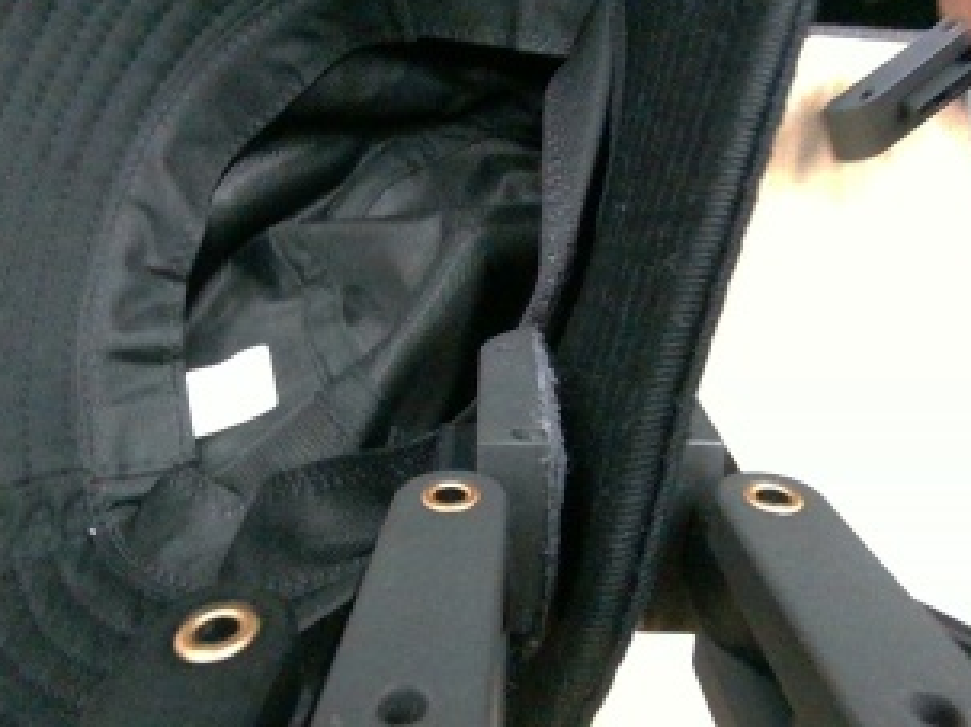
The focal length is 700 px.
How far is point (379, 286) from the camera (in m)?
0.24
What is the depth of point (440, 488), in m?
0.07
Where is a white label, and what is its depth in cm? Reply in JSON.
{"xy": [232, 392], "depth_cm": 22.9}
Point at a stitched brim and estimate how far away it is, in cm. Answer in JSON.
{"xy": [652, 248], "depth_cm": 8.4}
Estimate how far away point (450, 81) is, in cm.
24.4
